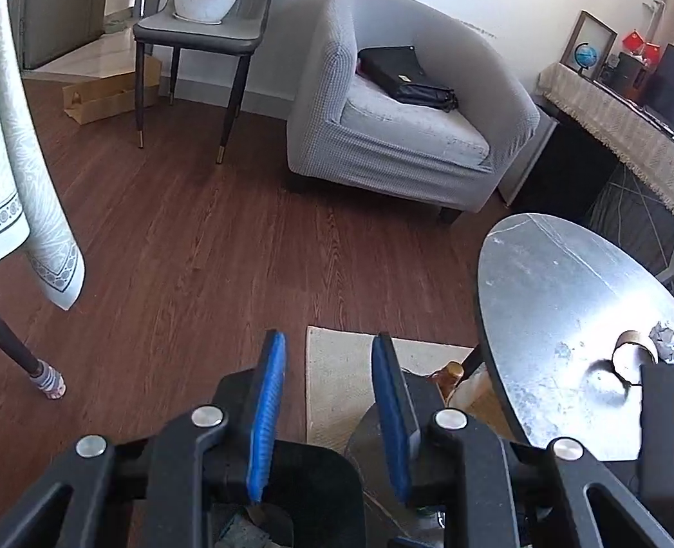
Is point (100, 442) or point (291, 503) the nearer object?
point (100, 442)

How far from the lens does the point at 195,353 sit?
768 mm

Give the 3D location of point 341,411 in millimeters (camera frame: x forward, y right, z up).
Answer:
(774, 10, -282)

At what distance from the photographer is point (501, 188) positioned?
174.7cm

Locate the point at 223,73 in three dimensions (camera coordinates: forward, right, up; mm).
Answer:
(1470, -480, 844)

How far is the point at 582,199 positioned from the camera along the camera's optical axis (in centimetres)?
163.1

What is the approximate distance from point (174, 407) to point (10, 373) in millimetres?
357

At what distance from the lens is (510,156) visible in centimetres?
112.2

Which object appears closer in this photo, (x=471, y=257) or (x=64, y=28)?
(x=471, y=257)

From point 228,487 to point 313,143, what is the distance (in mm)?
1082

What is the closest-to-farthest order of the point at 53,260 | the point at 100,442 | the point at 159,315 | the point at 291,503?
1. the point at 100,442
2. the point at 53,260
3. the point at 291,503
4. the point at 159,315

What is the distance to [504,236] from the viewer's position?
1.317ft

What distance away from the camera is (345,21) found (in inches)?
36.12

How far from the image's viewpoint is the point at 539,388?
262 mm

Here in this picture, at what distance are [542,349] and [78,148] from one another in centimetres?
141.0

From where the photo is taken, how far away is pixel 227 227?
105.9 cm

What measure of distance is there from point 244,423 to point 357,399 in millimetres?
763

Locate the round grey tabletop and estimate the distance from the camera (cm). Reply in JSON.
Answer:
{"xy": [544, 280], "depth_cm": 36.7}
